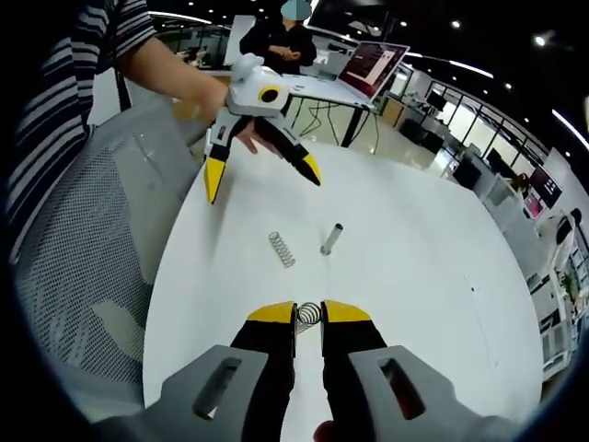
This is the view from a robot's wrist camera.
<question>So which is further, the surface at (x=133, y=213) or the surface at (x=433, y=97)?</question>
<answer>the surface at (x=433, y=97)</answer>
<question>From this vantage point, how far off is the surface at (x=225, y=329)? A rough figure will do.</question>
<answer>18 cm</answer>
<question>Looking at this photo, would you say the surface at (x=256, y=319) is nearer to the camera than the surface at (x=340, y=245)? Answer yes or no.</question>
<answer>yes</answer>
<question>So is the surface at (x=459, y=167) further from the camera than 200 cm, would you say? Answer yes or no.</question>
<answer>yes</answer>
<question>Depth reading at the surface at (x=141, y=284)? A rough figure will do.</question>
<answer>19 cm</answer>
